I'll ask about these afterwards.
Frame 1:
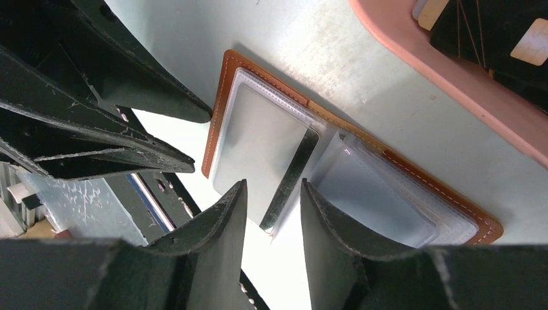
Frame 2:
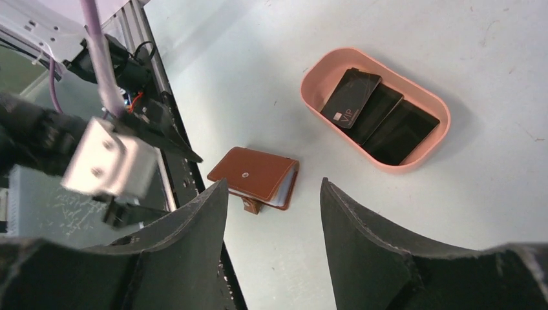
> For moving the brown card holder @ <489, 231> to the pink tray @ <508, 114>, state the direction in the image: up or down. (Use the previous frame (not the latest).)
Up
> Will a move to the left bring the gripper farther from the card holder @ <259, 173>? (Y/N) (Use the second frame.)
N
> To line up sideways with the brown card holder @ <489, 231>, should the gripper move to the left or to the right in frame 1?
Right
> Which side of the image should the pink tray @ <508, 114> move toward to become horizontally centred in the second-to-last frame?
Left
